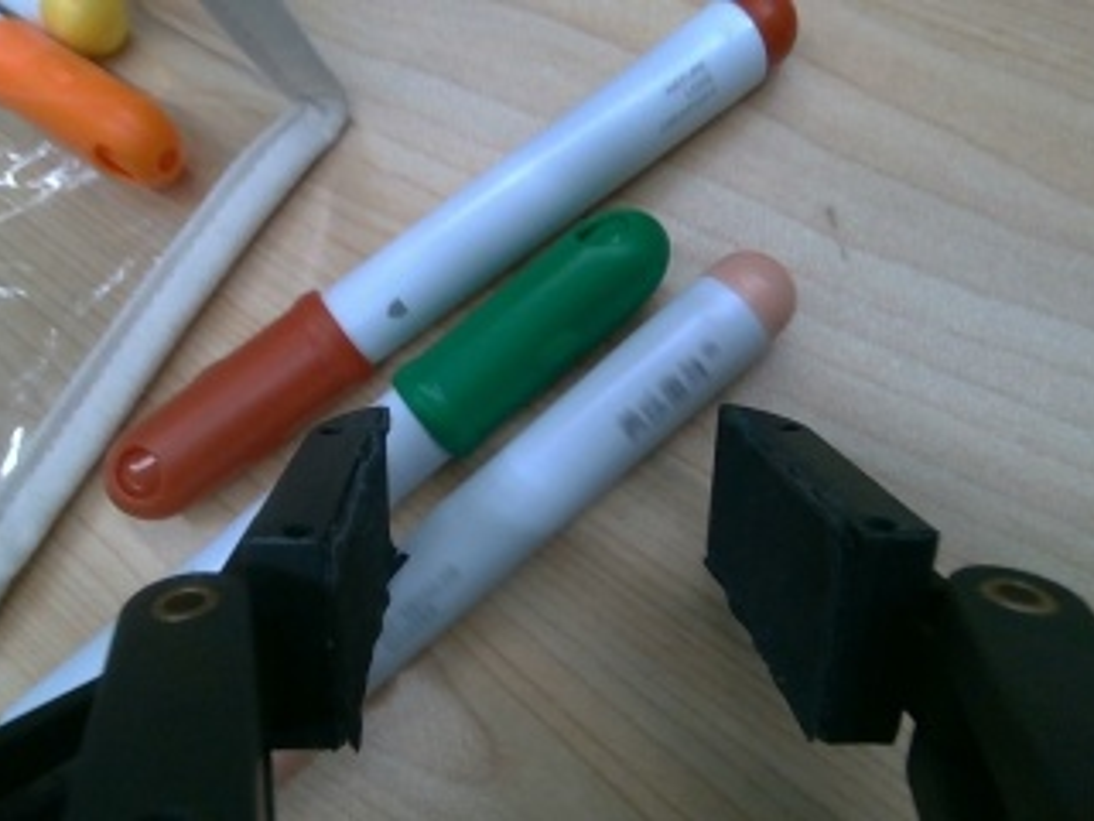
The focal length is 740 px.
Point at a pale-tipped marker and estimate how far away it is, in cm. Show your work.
Location: (586, 453)
Edge pixels: (513, 443), (576, 516)
Size in the image = √((576 - 513)² + (516 - 443)²) = 96 px
Physical size ≈ 1.4 cm
Distance = focal length · physical size / size in the image = 740 · 1.4 / 96 = 10.8 cm
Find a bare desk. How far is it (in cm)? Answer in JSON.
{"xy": [996, 258], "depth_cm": 11.5}
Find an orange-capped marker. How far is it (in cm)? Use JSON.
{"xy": [432, 285], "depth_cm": 11.6}
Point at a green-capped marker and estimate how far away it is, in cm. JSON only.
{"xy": [528, 336], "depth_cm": 11.2}
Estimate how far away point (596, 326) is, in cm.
11.3
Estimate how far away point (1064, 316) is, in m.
0.112
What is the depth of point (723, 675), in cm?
10.9
